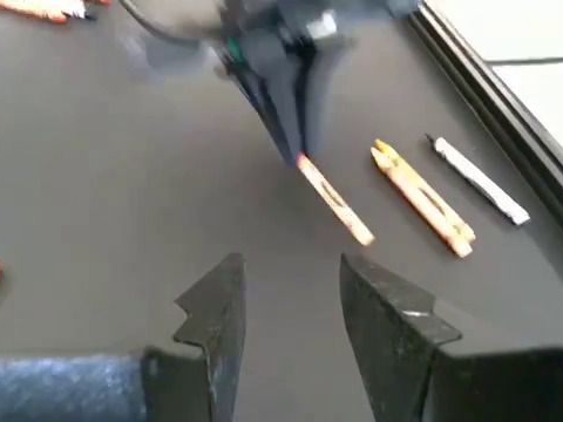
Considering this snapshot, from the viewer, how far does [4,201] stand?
0.226 meters

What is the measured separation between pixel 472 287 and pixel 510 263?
36mm

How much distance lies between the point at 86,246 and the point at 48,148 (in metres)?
0.086

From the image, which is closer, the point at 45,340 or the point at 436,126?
the point at 45,340

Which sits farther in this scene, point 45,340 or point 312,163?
point 312,163

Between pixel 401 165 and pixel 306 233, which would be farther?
pixel 401 165

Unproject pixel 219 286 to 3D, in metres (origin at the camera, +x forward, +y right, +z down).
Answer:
(0.085, -0.014, 0.017)

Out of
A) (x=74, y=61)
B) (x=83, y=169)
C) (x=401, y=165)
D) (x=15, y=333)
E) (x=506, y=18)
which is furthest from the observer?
(x=506, y=18)

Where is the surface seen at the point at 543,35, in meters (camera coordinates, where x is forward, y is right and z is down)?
(2.079, 1.376, -0.924)

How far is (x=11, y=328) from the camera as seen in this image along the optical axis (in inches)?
7.41

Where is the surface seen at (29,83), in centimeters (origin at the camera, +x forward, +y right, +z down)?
(28.6, -19.9, -10.1)

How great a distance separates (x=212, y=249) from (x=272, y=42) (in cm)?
12.2

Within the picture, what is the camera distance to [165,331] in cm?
6.5

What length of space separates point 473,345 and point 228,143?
0.235 metres

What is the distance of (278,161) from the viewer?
27.3 centimetres

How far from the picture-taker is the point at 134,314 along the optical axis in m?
0.202

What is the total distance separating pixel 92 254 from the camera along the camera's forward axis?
0.710 ft

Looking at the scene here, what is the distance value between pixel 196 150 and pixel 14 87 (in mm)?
157

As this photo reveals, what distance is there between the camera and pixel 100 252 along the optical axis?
0.715 ft

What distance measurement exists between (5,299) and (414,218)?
251 mm

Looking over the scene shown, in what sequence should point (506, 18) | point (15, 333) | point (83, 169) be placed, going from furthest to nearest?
point (506, 18) > point (83, 169) > point (15, 333)

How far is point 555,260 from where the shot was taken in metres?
0.259

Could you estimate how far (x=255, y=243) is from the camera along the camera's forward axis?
23.6 cm
